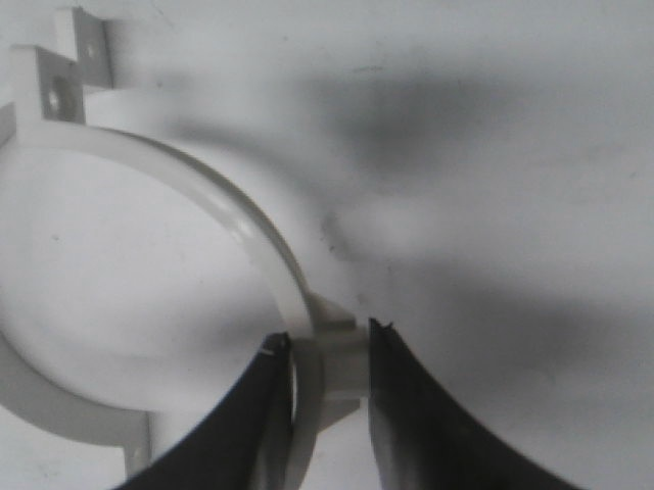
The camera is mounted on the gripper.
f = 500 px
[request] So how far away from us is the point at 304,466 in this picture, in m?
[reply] 0.108 m
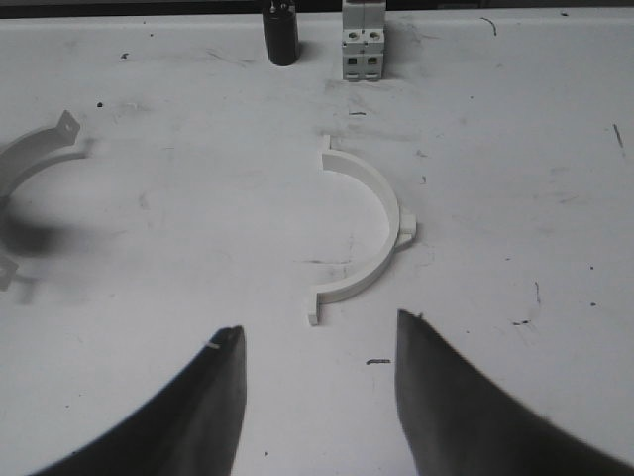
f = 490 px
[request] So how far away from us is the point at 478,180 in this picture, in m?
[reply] 0.383 m
